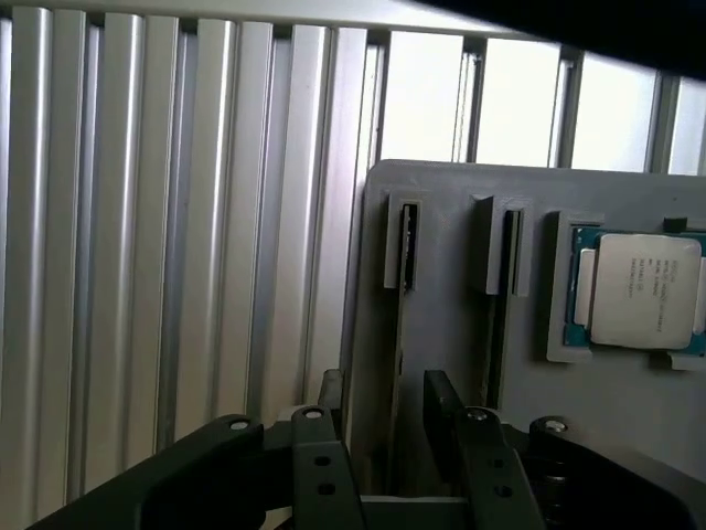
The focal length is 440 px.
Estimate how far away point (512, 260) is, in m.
0.149
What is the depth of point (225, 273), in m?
0.185
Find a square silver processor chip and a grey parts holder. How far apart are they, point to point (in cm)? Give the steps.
Square silver processor chip: pixel (645, 287), depth ~ 15.8 cm
Grey parts holder: pixel (474, 308), depth ~ 17.5 cm
Gap in the image plane ~ 6.0 cm
Depth gap = 17.5 - 15.8 = 1.7 cm
Distance = sqrt(gap in the image plane**2 + depth gap**2) = sqrt(6.0**2 + 1.7**2) = 6.2 cm
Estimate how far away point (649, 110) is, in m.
0.175
